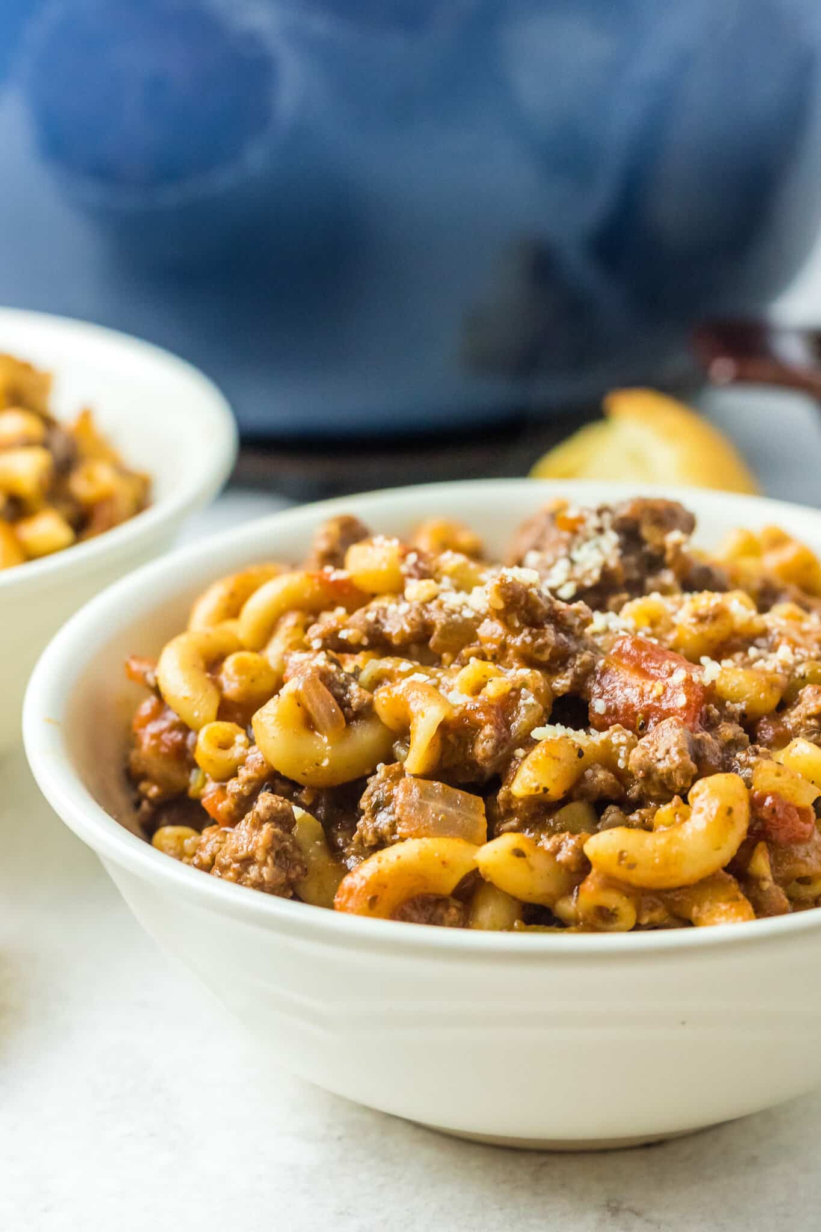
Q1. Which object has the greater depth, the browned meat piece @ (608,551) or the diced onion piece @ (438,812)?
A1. The browned meat piece.

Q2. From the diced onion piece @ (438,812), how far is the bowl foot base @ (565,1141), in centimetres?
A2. 6.2 centimeters.

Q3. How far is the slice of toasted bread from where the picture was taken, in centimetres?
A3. 61.9 centimeters.

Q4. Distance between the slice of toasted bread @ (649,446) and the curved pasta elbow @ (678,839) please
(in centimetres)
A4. 26.3 centimeters.

